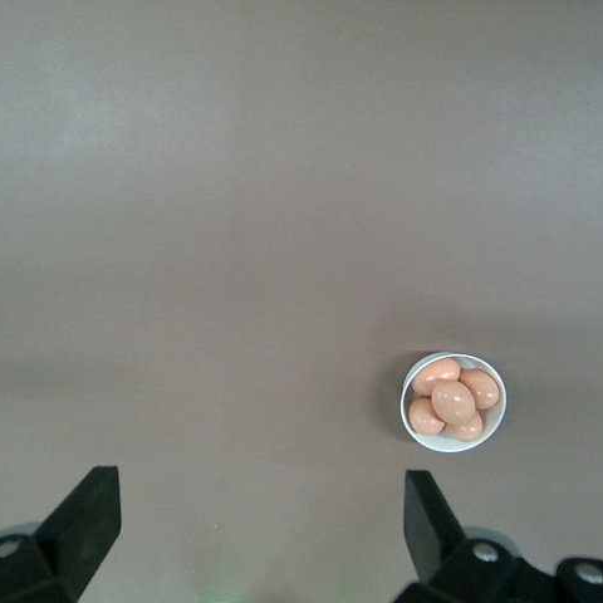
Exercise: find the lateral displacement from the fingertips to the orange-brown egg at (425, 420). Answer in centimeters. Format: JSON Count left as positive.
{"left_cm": -15.6}

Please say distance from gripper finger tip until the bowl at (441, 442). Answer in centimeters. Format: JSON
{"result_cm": 44.9}

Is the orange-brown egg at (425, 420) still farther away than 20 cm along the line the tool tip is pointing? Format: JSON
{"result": true}

